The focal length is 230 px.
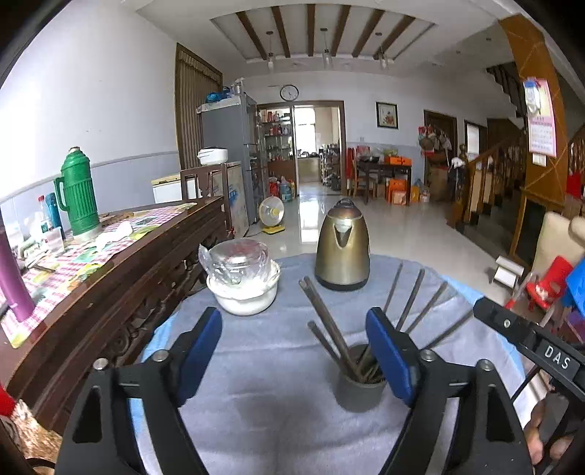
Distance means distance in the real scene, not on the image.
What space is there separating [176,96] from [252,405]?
9.146 ft

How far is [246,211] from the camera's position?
2.698 metres

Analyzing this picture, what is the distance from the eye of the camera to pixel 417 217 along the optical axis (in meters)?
3.034

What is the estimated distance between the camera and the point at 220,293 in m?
0.474

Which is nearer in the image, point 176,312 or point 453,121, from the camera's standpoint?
point 176,312

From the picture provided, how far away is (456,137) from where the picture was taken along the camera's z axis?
3.582 metres

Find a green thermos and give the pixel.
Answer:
[79, 194]

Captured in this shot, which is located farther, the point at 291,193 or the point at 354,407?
the point at 291,193

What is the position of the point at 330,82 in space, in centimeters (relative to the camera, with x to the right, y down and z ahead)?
(75.9, -333.8, 349.4)

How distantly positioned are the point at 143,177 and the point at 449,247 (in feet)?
10.373

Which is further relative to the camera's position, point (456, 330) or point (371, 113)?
point (371, 113)

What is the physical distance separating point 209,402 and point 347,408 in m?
0.230

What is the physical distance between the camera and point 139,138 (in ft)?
4.647

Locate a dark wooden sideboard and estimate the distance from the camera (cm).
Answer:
(121, 270), 36.6 cm

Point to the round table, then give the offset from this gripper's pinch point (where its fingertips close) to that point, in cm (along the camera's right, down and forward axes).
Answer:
(278,402), offset (-2.2, 21.6, 18.0)

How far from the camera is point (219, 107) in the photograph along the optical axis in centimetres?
234.8

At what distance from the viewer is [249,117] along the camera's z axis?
2.567 metres

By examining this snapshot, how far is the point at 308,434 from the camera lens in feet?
0.826

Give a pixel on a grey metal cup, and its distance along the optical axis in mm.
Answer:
(360, 389), 239 mm

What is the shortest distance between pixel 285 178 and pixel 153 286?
13.839 ft

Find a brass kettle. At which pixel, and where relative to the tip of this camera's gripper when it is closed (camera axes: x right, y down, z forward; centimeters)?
(343, 249), offset (12.6, -3.9, 41.5)

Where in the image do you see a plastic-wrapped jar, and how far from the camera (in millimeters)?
(243, 281), 469 millimeters

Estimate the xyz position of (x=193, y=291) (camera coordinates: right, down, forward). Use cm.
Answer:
(-31.5, 13.0, 66.2)
